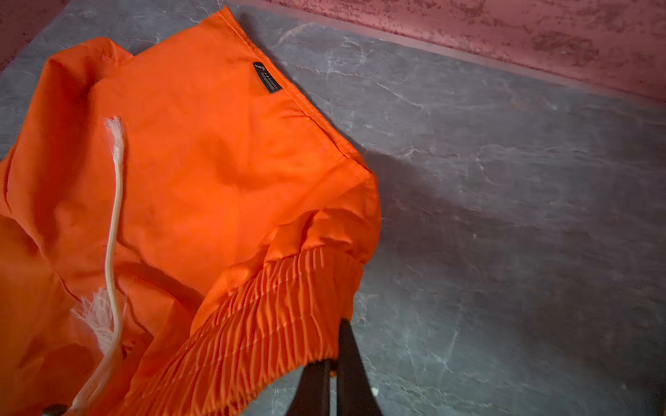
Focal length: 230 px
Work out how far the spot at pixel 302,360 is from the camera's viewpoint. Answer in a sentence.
Along the camera's viewing axis, the spot at pixel 302,360 is 0.074 m out.
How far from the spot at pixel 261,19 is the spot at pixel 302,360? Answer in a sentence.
The vector from the spot at pixel 302,360 to the spot at pixel 261,19 has a length of 0.355 m.
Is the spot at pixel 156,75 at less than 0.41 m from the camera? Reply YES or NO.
YES.
